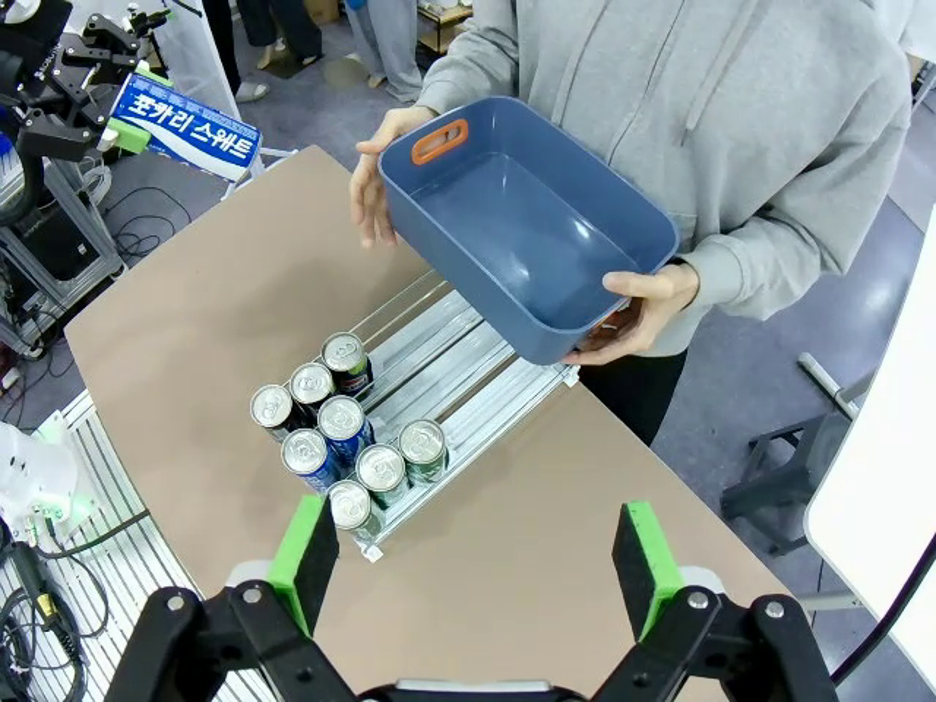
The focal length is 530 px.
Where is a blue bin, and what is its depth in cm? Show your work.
Location: (512, 211)
Edges: (431, 121), (615, 308)
Apparent size = √((615 − 431)² + (308 − 121)²) = 262 px
True size ≈ 27.8 cm
Distance from the camera = focal length × true size / apparent size = 530 × 27.8 / 262 = 56.2 cm
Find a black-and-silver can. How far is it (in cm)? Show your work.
Location: (382, 468)
Edges: (366, 487), (402, 457)
Apparent size = √((402 − 366)² + (487 − 457)²) = 47 px
True size ≈ 5.0 cm
Distance from the camera = focal length × true size / apparent size = 530 × 5.0 / 47 = 56.4 cm
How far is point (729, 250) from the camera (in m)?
0.49
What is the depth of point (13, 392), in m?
1.57
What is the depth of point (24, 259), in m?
1.33
